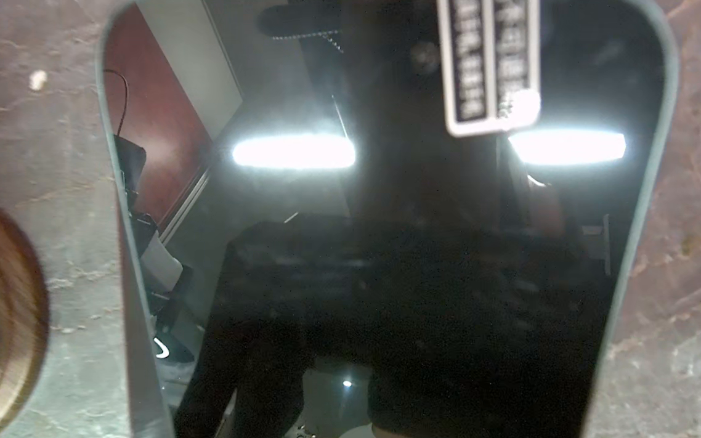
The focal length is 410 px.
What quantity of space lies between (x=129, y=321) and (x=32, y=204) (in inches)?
2.24

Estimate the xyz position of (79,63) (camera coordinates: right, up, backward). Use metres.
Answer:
(-0.106, 0.057, -0.165)

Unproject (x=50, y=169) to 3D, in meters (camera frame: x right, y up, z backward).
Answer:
(-0.115, 0.018, -0.161)

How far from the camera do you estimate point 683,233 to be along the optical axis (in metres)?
0.16

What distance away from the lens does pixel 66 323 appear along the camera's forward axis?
0.16 m

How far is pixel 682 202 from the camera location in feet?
0.52

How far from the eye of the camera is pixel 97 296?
0.516ft

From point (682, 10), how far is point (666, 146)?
0.171 feet

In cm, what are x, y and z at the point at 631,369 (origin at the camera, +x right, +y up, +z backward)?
(10.5, -5.3, -15.3)

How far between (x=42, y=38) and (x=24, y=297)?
94 mm

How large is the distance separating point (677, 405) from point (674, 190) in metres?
0.08

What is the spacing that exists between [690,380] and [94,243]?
229 millimetres

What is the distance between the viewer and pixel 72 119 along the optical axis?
0.16 m

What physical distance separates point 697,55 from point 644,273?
8.4cm

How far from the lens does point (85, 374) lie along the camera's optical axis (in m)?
0.15

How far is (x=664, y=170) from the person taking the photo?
159mm

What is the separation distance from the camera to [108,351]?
6.13 inches

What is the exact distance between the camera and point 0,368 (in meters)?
0.15
